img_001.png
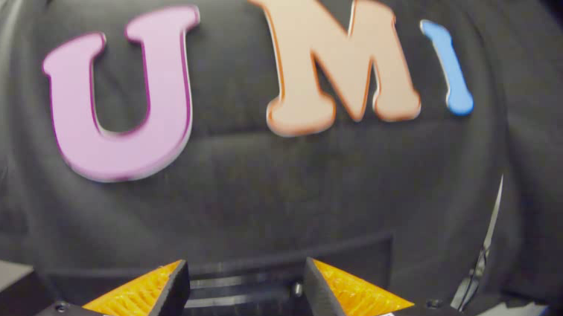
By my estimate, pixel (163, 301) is 3.2 inches from the camera.
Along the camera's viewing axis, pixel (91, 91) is 11.7 inches out.
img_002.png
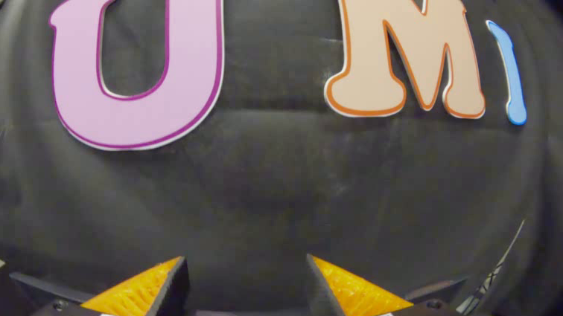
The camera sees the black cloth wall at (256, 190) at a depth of 11.4 inches.
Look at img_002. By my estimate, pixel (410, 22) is 9.6 inches from the camera.
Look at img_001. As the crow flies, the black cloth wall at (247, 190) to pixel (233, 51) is 9.9 inches.
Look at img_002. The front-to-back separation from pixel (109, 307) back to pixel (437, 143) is 9.3 inches.
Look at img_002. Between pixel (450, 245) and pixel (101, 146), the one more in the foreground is pixel (101, 146).
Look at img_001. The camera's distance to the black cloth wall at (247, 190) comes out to 14.4 inches.
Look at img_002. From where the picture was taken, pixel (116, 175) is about 10.6 inches away.
